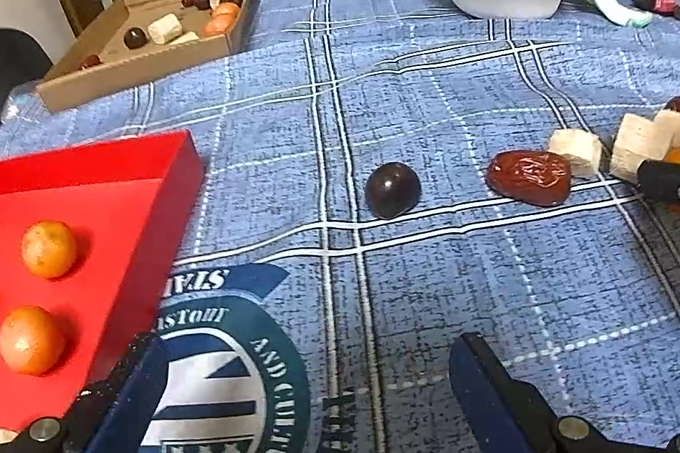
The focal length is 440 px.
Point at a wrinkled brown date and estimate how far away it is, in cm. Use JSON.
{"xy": [535, 178], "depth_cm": 19.0}
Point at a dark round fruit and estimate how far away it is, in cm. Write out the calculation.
Location: (392, 187)
Endpoints: (367, 202), (417, 177)
Size in pixels = sqrt((417 - 367)^2 + (202 - 177)^2) = 56 px
Actual size: about 2.7 cm
Depth = focal length * actual size / size in pixels = 440 * 2.7 / 56 = 21.2 cm
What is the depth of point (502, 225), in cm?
19.6
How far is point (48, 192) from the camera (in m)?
0.28
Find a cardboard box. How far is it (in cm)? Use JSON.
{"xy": [66, 87], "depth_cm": 35.8}
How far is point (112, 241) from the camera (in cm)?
23.7
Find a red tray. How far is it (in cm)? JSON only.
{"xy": [125, 197], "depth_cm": 26.4}
